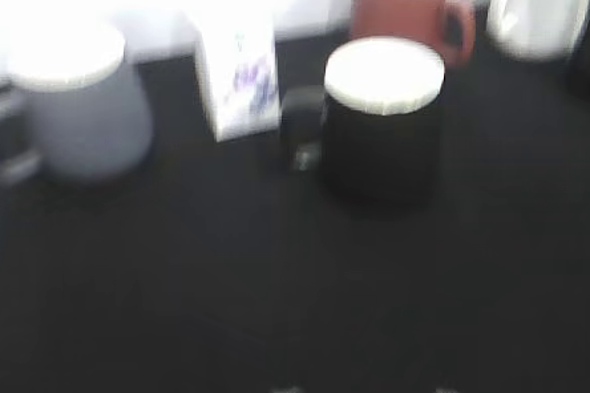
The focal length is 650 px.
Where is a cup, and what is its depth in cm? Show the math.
Pixel: (399, 0)
Edge pixels: (354, 6), (474, 19)
Size in the image = sqrt((474 - 354)^2 + (19 - 6)^2) = 121 px
Real size ≈ 10.7 cm
Depth = focal length * real size / size in the image = 650 * 10.7 / 121 = 57.5 cm
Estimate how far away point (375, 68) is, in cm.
45.5
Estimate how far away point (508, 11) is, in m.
0.611
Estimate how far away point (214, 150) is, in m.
0.514
